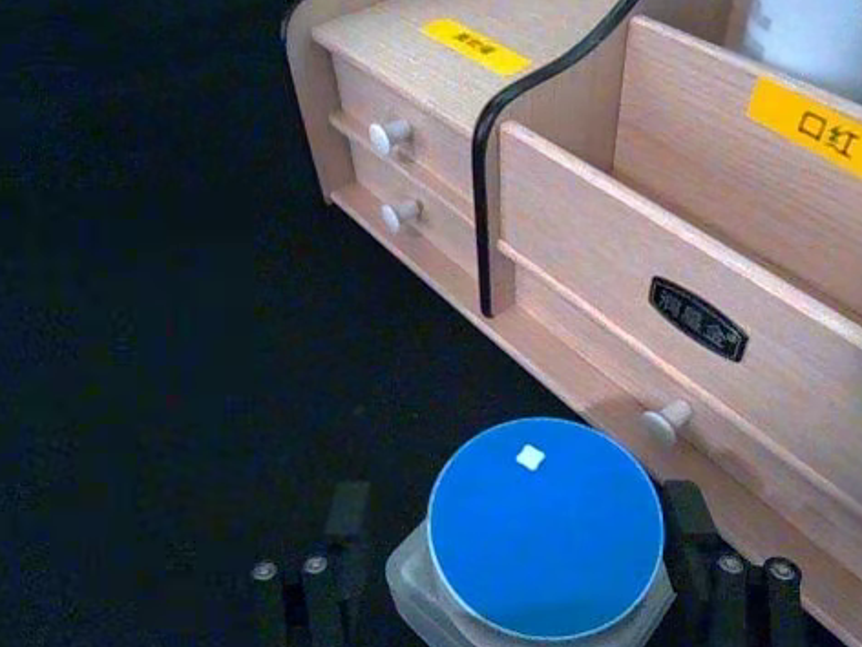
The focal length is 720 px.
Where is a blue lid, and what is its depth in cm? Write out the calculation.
Pixel: (546, 534)
Edges: (428, 530), (663, 530)
Span in pixels = 663 − 428 = 235 px
Real span ≈ 5.3 cm
Depth = focal length × real span / span in pixels = 720 × 5.3 / 235 = 16.2 cm
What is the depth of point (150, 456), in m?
0.243
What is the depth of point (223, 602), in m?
0.208
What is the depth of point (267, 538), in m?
0.221
